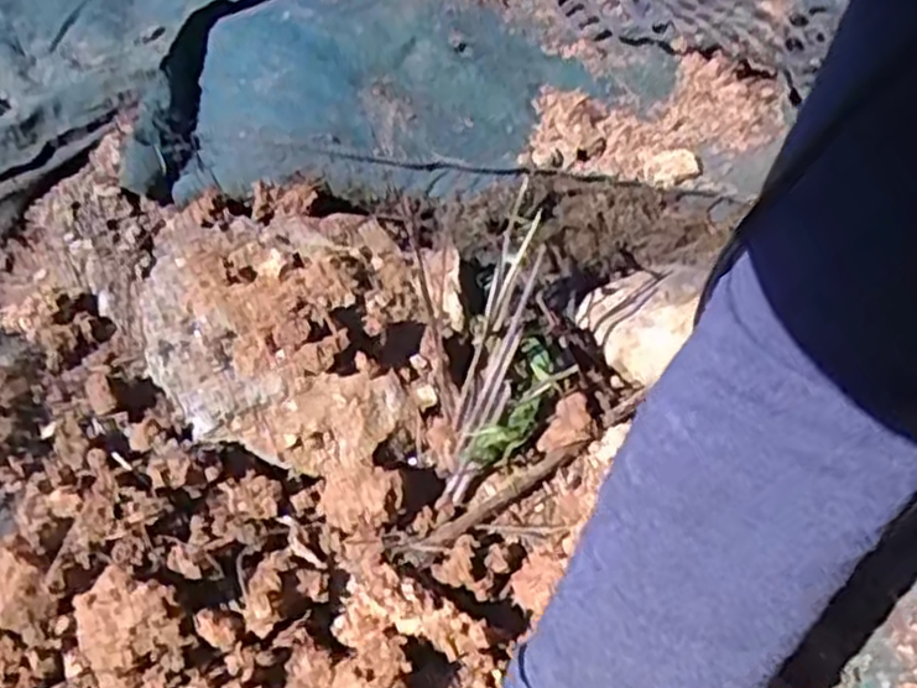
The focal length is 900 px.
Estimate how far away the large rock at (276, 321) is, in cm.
59.4
